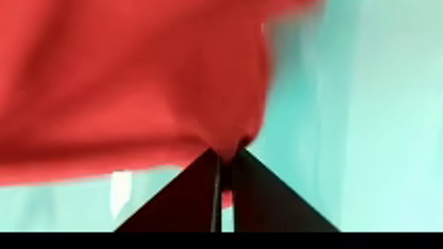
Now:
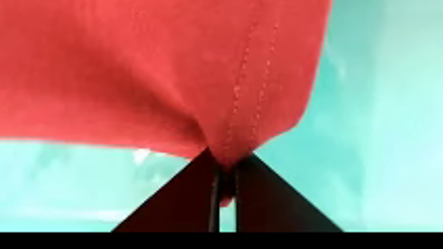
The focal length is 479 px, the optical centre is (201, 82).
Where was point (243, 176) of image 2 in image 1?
on the gripper
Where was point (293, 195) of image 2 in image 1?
on the gripper
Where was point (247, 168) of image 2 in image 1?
on the gripper
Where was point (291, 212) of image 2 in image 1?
on the gripper
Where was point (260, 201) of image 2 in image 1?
on the gripper
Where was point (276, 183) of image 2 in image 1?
on the gripper
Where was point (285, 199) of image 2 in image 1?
on the gripper
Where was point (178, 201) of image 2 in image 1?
on the gripper
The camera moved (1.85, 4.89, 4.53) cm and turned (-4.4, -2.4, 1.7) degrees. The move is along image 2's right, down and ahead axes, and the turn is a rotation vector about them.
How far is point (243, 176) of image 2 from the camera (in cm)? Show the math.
Same point in image 1: it moves with the camera, so can't triangulate
Estimated depth ≈ 13.5 cm
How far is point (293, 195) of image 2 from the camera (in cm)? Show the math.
Same point in image 1: it moves with the camera, so can't triangulate
Estimated depth ≈ 12.2 cm
